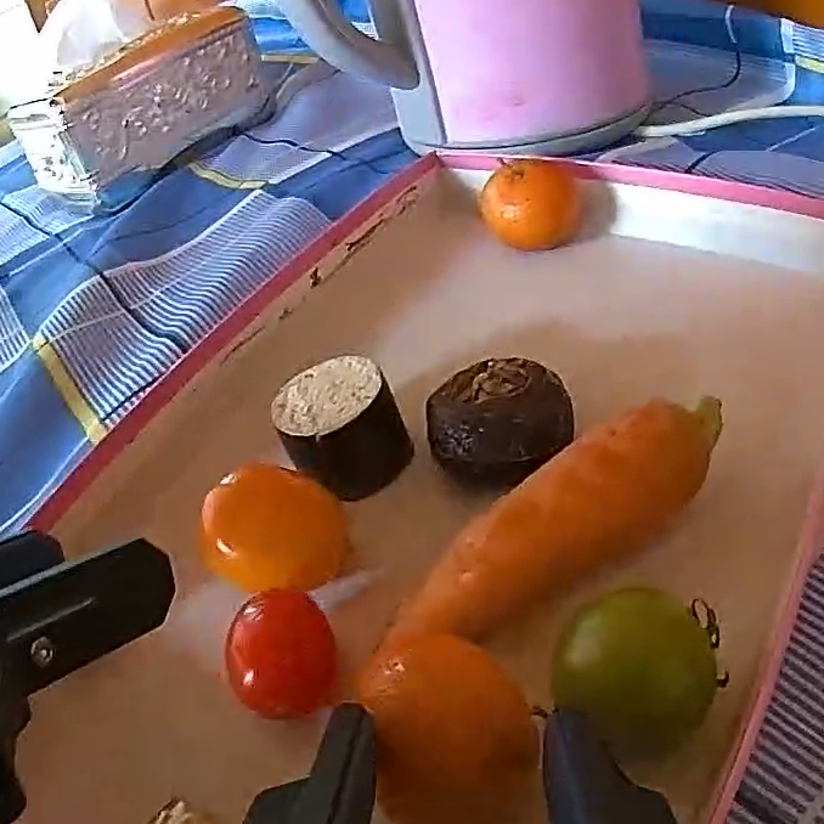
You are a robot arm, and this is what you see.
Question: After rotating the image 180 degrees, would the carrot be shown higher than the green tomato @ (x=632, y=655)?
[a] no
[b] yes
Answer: a

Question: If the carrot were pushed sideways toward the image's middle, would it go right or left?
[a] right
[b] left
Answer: b

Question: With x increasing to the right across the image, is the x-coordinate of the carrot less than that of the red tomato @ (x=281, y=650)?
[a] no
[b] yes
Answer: a

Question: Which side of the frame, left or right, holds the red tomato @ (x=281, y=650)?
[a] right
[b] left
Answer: b

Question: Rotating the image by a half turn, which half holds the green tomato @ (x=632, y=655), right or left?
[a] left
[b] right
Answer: a

